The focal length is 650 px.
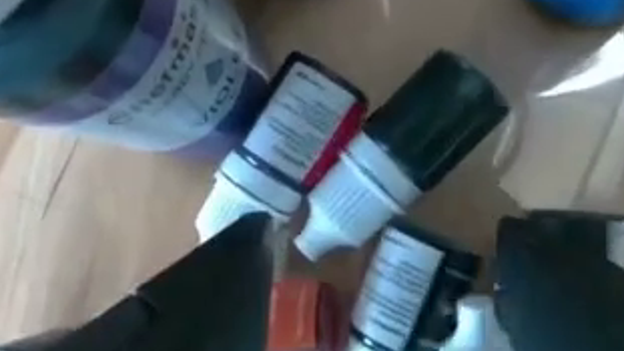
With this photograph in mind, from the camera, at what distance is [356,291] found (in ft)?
0.459

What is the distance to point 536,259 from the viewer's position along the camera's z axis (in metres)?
0.090

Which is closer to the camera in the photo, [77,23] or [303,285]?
[77,23]

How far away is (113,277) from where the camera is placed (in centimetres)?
15.4

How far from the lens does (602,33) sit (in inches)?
5.36

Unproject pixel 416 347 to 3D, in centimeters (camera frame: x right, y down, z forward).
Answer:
(1.9, 3.1, 12.0)

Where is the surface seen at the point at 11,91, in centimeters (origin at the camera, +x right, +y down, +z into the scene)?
(-3.3, -0.9, 7.2)

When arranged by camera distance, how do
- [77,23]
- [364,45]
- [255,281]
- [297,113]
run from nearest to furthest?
[77,23], [255,281], [297,113], [364,45]

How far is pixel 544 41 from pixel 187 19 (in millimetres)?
85

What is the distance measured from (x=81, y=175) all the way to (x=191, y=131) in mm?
56

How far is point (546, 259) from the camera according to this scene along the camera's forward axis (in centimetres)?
8.8

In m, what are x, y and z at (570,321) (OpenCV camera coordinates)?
(0.032, 0.018, 0.081)

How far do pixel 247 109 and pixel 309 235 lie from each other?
2.7 cm

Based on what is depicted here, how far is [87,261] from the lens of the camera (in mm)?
155

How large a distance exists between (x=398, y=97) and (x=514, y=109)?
0.030m

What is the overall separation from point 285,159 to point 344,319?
0.038 metres

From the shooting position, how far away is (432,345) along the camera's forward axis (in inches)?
4.76

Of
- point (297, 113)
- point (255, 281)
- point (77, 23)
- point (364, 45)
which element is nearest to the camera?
point (77, 23)

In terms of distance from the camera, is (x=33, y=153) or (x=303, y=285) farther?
(x=33, y=153)

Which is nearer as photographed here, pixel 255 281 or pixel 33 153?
pixel 255 281

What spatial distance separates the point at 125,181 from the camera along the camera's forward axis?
0.509 feet

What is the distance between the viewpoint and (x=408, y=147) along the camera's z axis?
12.3 centimetres
